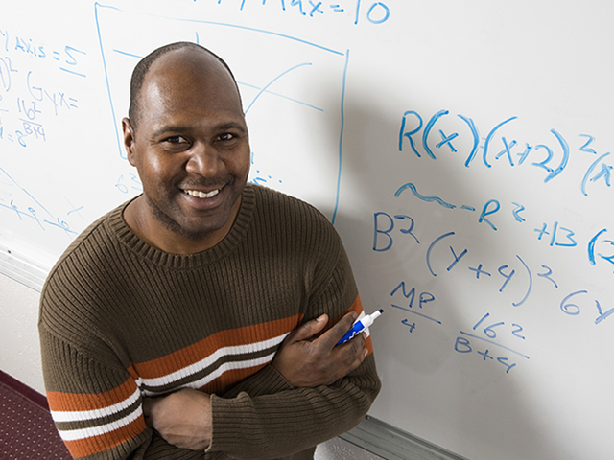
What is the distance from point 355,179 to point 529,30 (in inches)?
14.3

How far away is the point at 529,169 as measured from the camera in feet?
2.46

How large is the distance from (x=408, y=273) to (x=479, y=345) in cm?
19

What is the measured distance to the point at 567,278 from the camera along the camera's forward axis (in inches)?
31.7

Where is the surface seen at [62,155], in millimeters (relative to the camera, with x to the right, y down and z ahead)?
(-609, -185, 1266)

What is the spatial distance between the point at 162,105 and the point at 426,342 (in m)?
0.68

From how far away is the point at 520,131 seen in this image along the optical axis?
731mm

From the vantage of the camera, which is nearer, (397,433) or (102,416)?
(102,416)

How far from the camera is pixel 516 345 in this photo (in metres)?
0.92

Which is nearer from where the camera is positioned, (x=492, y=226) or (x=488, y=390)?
(x=492, y=226)

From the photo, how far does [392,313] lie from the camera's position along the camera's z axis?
104 cm

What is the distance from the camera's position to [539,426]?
990 mm

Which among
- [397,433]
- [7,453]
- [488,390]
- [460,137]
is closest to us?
[460,137]

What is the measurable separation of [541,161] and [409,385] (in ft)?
1.94

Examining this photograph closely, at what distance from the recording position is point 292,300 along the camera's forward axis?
916 mm

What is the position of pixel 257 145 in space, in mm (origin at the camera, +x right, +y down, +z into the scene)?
(-96, -166, 991)

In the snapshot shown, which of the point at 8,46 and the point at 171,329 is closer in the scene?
the point at 171,329

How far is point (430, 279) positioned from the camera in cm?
94

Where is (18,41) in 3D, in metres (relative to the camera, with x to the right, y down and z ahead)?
(-0.65, -0.43, 1.15)

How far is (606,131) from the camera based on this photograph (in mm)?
679

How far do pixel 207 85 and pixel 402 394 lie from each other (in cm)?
80

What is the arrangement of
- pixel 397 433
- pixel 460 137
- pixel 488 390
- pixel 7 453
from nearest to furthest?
pixel 460 137 → pixel 488 390 → pixel 397 433 → pixel 7 453

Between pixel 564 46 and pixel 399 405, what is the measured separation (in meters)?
0.83
